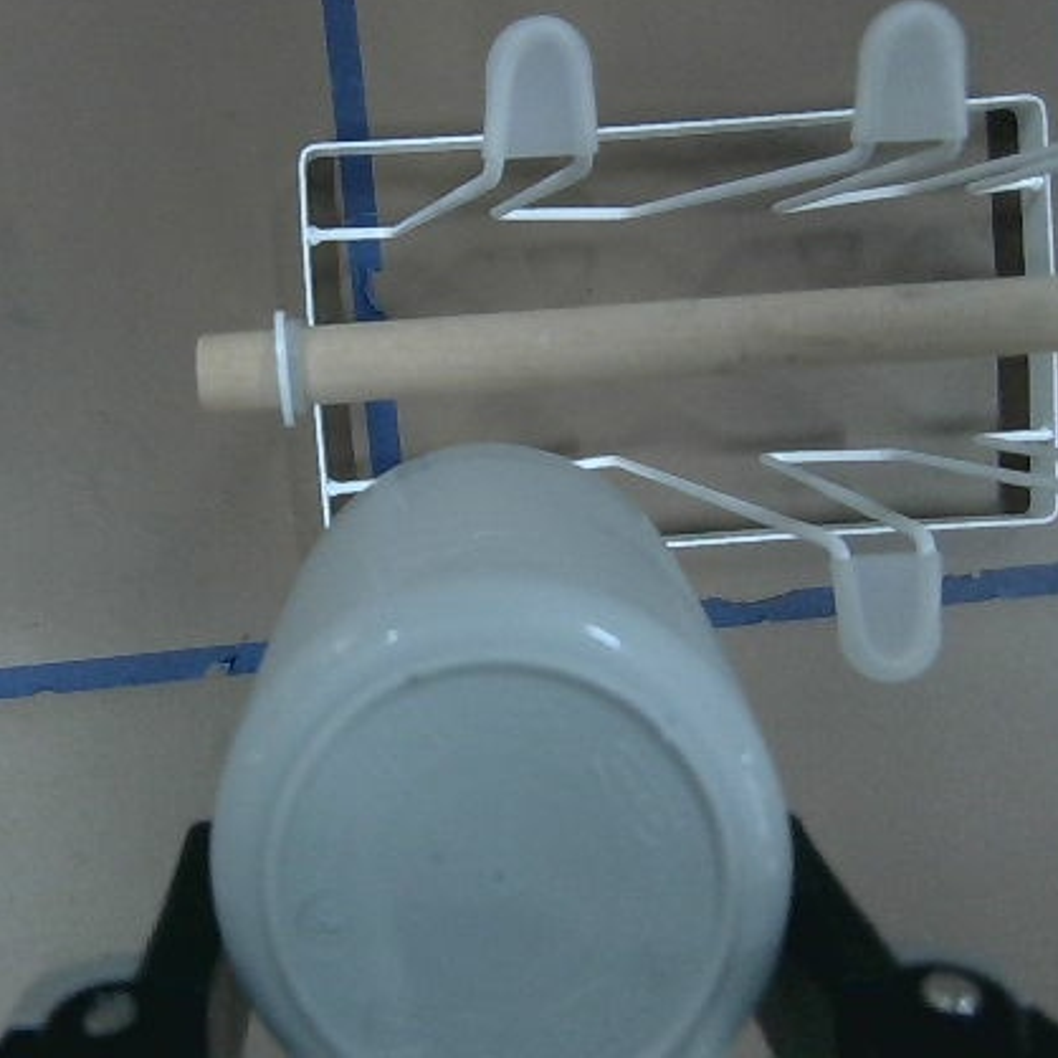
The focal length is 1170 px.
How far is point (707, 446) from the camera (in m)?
0.372
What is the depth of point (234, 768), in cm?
12.8
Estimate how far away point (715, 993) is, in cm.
12.8
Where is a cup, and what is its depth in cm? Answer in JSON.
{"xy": [499, 806], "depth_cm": 12.5}
